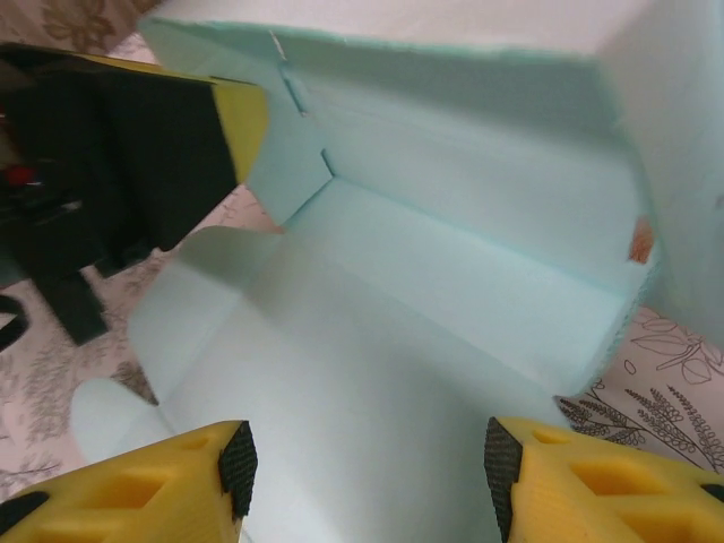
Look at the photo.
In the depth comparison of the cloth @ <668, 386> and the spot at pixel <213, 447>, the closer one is the spot at pixel <213, 447>.
